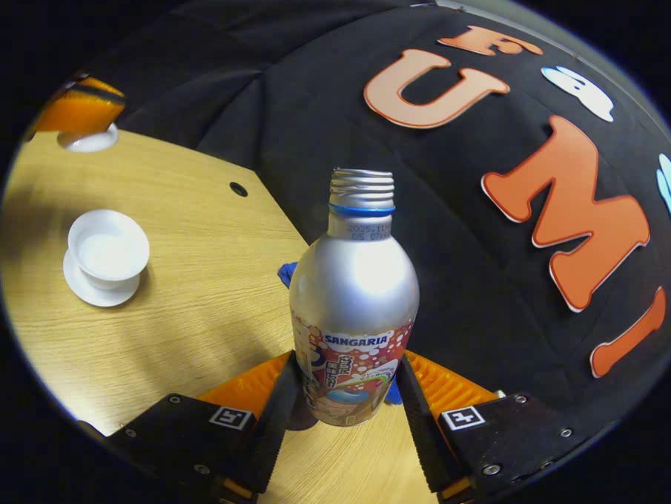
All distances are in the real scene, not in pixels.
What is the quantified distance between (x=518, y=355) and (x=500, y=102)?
57.6cm

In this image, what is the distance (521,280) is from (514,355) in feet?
0.554

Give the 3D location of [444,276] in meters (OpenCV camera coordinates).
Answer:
(0.193, 0.049, 0.387)

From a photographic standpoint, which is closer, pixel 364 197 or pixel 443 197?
pixel 364 197

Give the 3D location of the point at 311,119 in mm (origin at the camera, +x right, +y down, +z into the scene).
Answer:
(-65, -376, 505)

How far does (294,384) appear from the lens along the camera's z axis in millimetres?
118

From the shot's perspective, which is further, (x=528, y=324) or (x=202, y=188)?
(x=202, y=188)

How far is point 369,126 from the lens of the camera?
442 millimetres

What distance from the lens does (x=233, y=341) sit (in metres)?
0.264

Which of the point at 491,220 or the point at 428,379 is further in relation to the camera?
the point at 491,220

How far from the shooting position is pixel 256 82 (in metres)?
0.502

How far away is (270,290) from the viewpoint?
38.7cm

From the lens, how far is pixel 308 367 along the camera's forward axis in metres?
0.109

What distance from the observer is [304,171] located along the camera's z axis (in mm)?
539

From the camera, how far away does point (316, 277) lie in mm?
94

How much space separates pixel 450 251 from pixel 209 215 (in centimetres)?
45.3

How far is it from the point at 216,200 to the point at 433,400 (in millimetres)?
522

